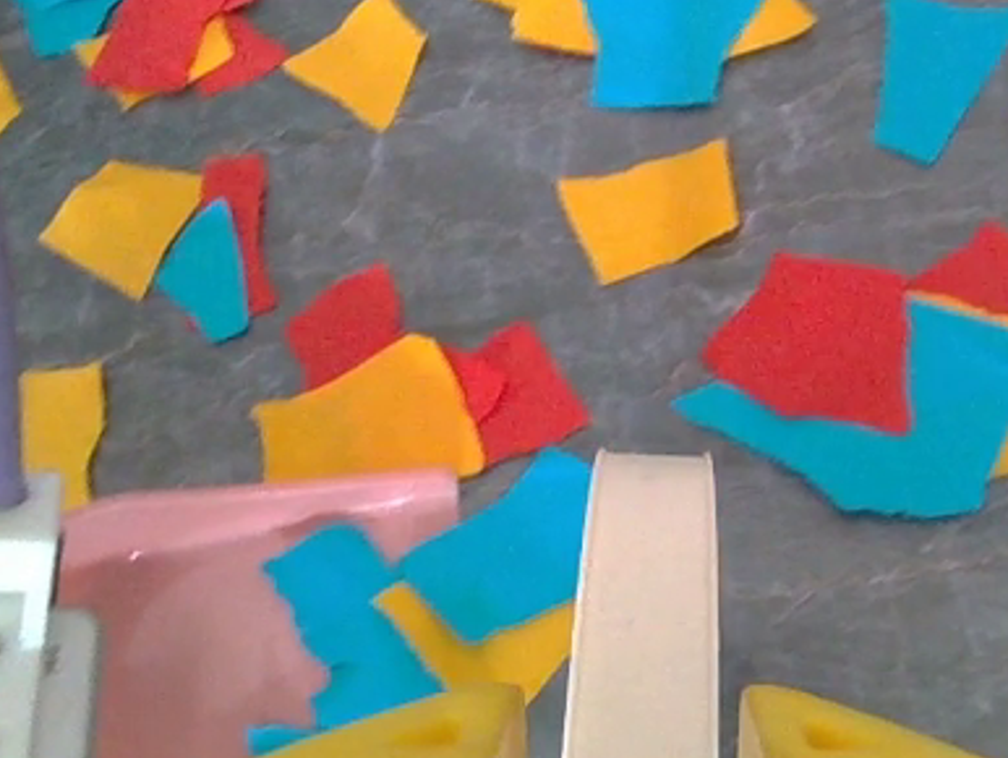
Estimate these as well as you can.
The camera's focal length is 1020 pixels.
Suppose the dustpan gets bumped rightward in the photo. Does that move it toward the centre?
Yes
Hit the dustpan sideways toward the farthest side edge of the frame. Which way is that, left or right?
Right
